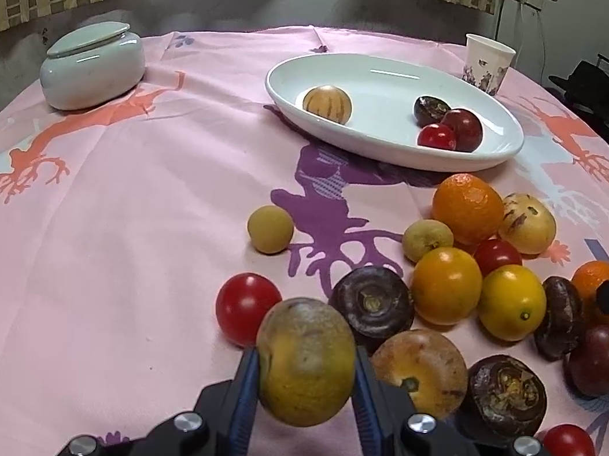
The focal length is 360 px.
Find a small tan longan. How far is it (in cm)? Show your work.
Pixel: (270, 228)
Endpoints: (270, 204), (270, 255)
Span in the image = 255 − 204 = 51 px
Actual span ≈ 2.8 cm
Depth = focal length × actual span / span in the image = 360 × 2.8 / 51 = 19.8 cm
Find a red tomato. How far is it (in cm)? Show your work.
Pixel: (247, 308)
Endpoints: (224, 336), (262, 276)
Span in the image = √((262 − 224)² + (336 − 276)²) = 71 px
Actual span ≈ 3.1 cm
Depth = focal length × actual span / span in the image = 360 × 3.1 / 71 = 15.7 cm
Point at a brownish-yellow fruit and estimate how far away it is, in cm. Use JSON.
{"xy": [306, 362], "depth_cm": 9.8}
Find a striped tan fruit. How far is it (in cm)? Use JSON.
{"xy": [328, 104], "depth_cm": 26.6}
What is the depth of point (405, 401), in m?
0.09
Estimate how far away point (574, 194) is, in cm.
27.4
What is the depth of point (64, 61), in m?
0.28
